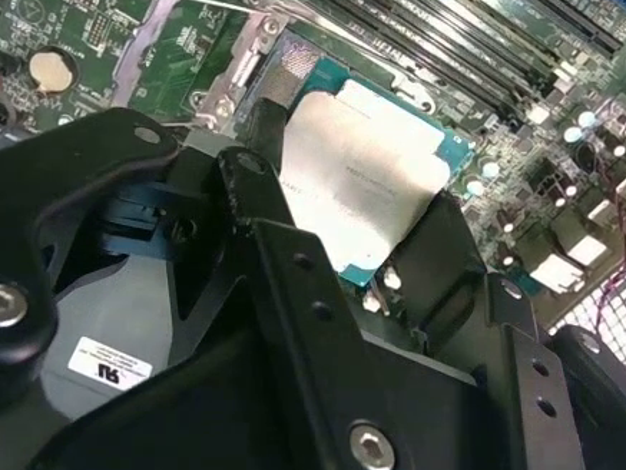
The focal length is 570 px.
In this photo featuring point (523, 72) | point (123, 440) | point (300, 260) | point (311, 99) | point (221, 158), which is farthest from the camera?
point (523, 72)

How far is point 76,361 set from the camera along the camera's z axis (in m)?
0.216

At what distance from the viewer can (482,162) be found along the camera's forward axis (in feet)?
0.947

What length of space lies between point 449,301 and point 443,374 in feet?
0.128

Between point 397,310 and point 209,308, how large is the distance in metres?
0.263

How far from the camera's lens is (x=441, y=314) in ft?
0.427

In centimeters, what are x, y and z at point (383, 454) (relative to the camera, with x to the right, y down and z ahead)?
(0.8, 2.4, 6.4)

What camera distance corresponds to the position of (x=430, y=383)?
9.0 cm

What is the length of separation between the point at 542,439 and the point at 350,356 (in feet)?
0.099

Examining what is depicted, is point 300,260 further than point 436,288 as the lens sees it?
No

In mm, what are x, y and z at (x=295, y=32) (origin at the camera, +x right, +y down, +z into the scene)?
(-8, -93, 254)

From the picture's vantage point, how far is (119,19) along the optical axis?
0.256 meters

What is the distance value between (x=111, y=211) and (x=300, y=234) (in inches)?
1.40

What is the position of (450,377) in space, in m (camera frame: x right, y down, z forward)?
(0.022, 0.023, 0.093)

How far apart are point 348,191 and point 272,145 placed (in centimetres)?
2.8

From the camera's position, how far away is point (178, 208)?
0.104 metres

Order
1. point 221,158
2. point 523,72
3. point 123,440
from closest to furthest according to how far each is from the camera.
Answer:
point 123,440
point 221,158
point 523,72

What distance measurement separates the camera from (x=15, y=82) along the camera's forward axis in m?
0.275

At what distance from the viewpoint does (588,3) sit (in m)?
0.244

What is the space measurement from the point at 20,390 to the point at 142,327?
0.190 m

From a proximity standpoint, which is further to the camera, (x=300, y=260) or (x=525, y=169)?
(x=525, y=169)

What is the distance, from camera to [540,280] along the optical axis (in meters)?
0.294
